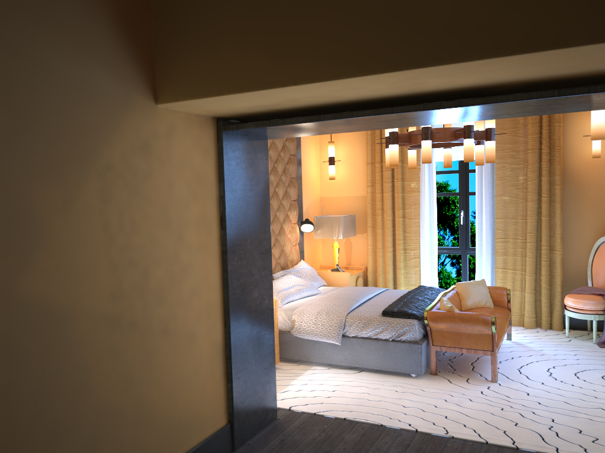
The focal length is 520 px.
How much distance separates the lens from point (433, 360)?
4818 mm

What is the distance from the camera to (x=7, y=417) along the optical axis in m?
2.09

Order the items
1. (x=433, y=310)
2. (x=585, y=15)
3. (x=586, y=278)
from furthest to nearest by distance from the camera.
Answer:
(x=586, y=278), (x=433, y=310), (x=585, y=15)

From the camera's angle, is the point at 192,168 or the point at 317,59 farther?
the point at 192,168

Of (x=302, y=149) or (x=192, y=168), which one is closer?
(x=192, y=168)

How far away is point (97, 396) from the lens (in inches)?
98.3

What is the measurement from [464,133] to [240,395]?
2.90 meters

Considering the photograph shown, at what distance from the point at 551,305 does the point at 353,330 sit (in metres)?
2.86

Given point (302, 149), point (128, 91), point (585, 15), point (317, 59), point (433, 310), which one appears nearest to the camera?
point (585, 15)

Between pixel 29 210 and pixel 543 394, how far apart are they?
401cm

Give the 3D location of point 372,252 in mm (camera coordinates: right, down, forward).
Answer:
(967, 211, 7238)

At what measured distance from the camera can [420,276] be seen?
701 centimetres

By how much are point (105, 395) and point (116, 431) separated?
0.21m

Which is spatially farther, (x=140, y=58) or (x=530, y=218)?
(x=530, y=218)

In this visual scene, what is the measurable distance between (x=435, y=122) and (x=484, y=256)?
384cm

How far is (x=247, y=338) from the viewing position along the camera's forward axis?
3.61 m

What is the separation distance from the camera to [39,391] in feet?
7.28

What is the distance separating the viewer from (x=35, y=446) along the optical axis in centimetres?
220

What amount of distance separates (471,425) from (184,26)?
127 inches

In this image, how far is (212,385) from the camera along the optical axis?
3323mm

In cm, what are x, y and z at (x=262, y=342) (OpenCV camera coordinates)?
(-29, 76, 379)

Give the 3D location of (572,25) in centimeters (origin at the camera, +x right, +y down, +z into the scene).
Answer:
(101, -79, 195)

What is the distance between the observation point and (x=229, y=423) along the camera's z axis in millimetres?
3464
